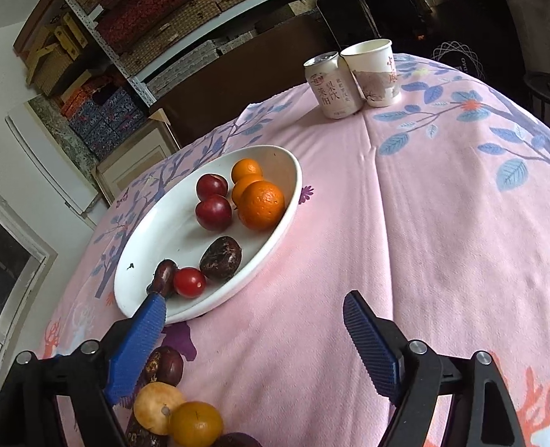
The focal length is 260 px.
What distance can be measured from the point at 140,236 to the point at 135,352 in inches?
11.69

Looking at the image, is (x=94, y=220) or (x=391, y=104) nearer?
(x=391, y=104)

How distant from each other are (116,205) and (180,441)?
0.680m

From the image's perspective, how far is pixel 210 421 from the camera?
4.83 inches

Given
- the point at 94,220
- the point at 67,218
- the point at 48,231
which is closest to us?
the point at 48,231

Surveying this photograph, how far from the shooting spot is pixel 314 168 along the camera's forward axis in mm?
290

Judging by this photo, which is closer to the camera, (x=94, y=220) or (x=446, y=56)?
(x=446, y=56)

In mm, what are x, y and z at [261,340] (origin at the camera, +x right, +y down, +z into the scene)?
(-9, 86, 177)

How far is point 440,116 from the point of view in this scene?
0.228 metres

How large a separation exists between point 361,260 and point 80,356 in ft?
0.585

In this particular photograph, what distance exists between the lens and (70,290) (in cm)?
40.8

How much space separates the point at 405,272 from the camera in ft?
0.512

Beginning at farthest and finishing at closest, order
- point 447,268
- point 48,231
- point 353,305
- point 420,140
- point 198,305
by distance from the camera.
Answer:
point 48,231 → point 420,140 → point 198,305 → point 447,268 → point 353,305

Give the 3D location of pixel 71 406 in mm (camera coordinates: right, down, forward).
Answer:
(-267, 249, 197)

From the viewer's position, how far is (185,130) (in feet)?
3.806

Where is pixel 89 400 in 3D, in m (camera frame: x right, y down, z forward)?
(-0.047, 0.047, 0.043)

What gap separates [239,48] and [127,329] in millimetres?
1158

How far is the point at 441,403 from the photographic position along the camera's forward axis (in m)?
0.089

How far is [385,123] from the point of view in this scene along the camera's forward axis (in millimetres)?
276

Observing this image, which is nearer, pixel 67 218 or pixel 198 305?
pixel 198 305

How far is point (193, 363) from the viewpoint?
0.611 ft

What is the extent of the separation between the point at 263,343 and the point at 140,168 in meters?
1.339

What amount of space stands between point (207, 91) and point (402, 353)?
1.223 meters
